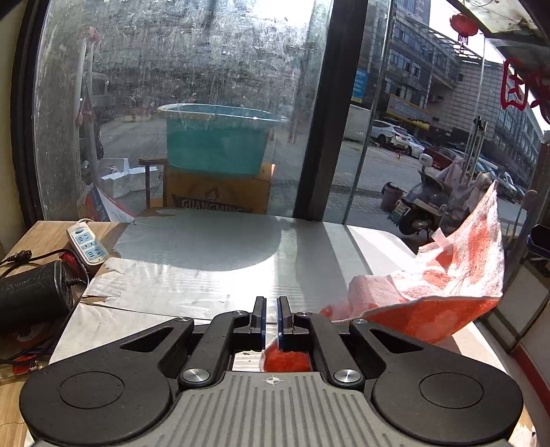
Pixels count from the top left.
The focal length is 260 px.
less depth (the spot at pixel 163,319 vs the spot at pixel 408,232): the spot at pixel 163,319
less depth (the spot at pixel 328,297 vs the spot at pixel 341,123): the spot at pixel 328,297
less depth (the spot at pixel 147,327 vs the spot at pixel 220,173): the spot at pixel 147,327
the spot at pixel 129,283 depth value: 34.2 centimeters
